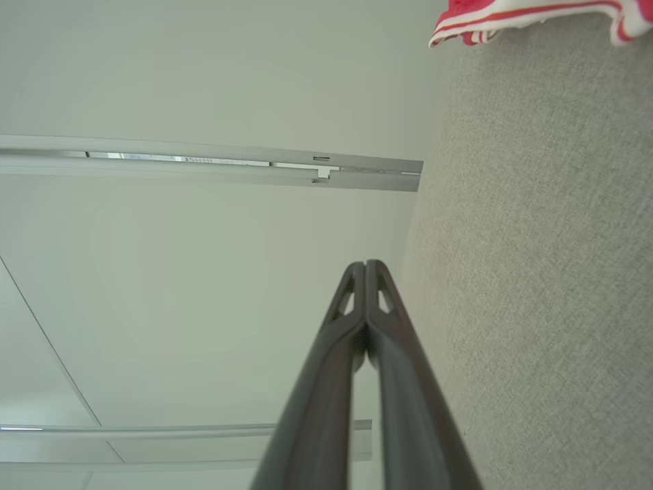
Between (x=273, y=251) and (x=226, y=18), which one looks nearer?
(x=226, y=18)

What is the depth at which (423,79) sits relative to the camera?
636 millimetres

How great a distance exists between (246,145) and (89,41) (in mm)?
312

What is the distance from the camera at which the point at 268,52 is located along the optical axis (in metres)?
0.612

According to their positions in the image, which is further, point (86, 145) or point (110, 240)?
point (110, 240)

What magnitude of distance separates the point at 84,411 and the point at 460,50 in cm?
145.6

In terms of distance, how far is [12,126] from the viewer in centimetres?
68.0

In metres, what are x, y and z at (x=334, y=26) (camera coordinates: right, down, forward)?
(0.015, -0.387, 0.590)

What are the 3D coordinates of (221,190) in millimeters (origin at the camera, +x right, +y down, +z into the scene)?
(-224, -118, 747)

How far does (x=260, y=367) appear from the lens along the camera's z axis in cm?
104.6

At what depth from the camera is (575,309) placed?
149 mm

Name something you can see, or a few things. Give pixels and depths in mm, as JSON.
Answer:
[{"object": "garment", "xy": [531, 18], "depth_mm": 149}]

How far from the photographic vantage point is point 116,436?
1.223 m

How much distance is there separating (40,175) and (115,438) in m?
0.979

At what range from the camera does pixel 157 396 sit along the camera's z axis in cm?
111.1

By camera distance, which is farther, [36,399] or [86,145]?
[36,399]

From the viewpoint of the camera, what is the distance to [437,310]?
30.8cm

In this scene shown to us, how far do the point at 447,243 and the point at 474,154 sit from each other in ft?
0.261
